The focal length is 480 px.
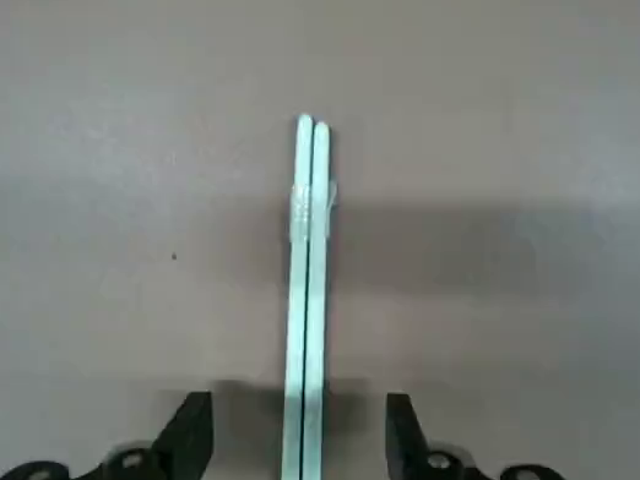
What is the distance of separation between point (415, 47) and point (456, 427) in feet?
0.421

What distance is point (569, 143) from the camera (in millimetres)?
156

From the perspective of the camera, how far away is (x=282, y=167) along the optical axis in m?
0.156

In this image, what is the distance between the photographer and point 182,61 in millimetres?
154

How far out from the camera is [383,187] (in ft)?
0.513

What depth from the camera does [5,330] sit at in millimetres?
159

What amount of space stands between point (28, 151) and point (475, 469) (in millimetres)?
162

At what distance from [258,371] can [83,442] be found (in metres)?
0.066

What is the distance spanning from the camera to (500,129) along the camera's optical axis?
6.11 inches

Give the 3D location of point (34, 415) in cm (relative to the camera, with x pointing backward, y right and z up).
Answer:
(-16.1, -9.8, -6.1)

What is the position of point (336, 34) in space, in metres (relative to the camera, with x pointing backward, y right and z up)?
(-0.153, 0.005, 0.065)

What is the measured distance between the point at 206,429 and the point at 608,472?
0.461 ft

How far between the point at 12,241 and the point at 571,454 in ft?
0.671

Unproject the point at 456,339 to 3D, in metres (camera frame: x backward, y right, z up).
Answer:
(-0.160, 0.046, -0.034)

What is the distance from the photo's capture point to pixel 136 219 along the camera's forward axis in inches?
6.17

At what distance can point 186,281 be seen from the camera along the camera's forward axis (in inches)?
6.22

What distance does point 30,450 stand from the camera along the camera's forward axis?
0.530 ft

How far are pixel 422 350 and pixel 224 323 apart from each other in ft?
0.221
